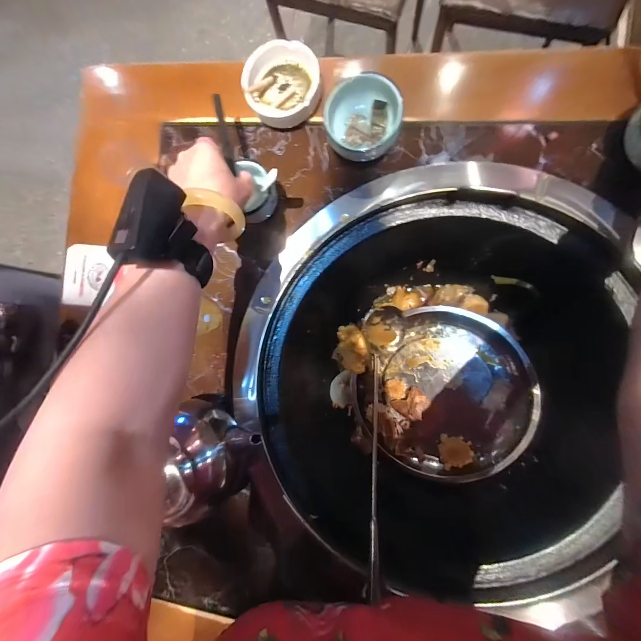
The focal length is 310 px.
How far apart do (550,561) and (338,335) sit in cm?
41.2

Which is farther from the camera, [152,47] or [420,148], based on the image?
[152,47]

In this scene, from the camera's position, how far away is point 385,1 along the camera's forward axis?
0.773 meters

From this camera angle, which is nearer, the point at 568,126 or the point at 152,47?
the point at 568,126

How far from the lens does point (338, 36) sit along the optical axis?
1230 millimetres

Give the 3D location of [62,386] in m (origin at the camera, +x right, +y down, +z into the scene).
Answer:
(-0.162, 0.041, 0.193)

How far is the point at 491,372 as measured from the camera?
48.8cm

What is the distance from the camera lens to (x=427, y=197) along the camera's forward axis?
419 mm

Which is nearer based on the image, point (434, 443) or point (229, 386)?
point (229, 386)

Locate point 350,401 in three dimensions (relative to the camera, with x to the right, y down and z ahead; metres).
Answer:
(0.053, 0.144, 0.549)

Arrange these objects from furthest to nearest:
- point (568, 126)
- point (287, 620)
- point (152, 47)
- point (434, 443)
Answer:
point (152, 47)
point (434, 443)
point (568, 126)
point (287, 620)

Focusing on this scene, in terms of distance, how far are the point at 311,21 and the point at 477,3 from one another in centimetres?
83.9

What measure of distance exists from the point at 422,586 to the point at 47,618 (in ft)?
1.502

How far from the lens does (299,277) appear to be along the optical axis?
44.7cm

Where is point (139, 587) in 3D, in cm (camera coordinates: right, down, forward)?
(-9.3, 13.7, 15.8)

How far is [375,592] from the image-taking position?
15.37 inches

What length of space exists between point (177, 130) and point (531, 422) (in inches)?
27.15

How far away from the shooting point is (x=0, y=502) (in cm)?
16.1

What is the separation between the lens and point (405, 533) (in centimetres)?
45.6

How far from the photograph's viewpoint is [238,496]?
440 mm

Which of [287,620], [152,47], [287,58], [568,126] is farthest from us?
[152,47]

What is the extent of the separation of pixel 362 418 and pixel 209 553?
0.300m

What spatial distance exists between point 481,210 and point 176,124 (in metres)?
0.462
